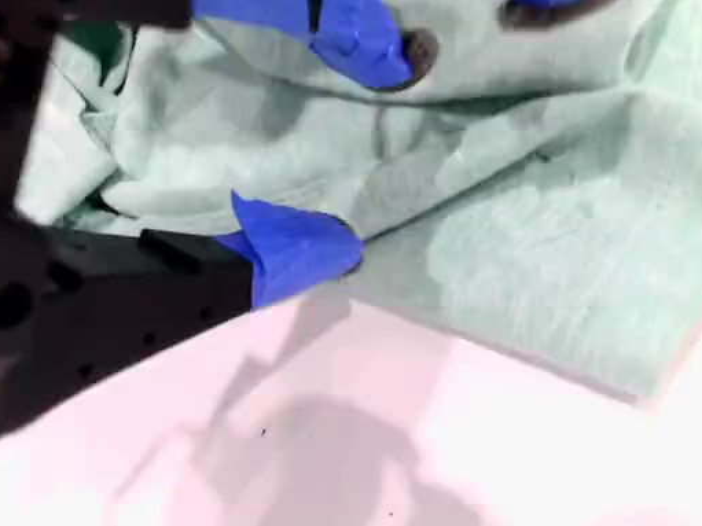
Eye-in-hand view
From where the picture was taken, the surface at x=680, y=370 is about 0.119 m away.
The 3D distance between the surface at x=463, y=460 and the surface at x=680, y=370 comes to 0.055 m.
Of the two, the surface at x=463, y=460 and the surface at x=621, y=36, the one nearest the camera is the surface at x=621, y=36.
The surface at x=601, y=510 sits 0.124 m from the camera.
